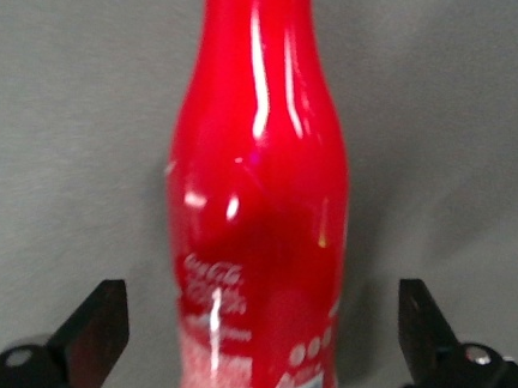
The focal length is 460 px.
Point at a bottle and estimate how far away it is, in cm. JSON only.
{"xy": [256, 168], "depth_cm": 10.6}
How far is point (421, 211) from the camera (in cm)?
16.7
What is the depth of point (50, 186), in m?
0.161
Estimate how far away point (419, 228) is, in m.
0.168
